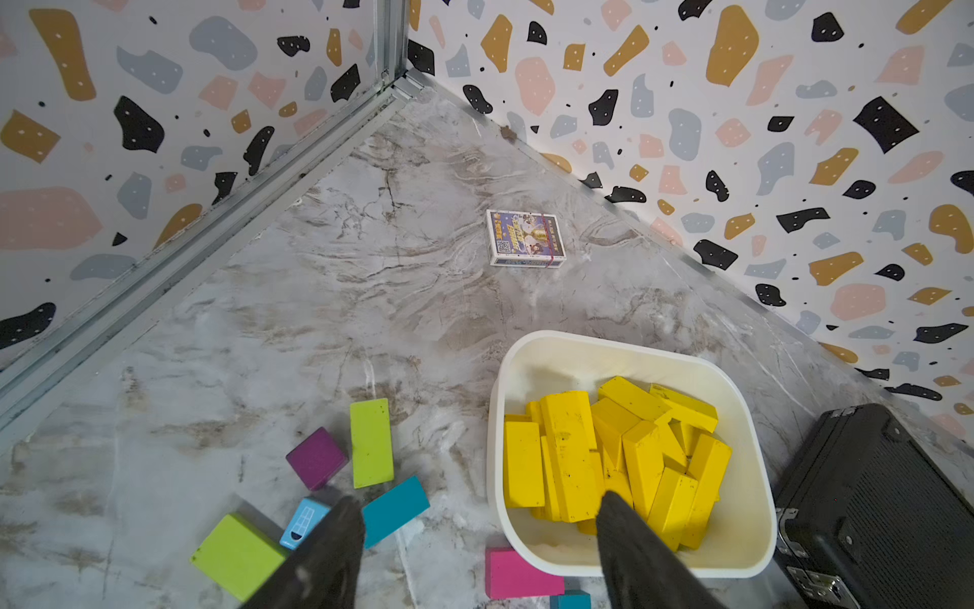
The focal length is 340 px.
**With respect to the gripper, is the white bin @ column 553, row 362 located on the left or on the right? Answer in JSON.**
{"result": "right"}

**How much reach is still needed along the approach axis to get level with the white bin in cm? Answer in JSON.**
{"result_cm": 20.7}

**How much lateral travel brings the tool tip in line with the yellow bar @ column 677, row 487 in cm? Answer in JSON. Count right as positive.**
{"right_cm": 16.1}

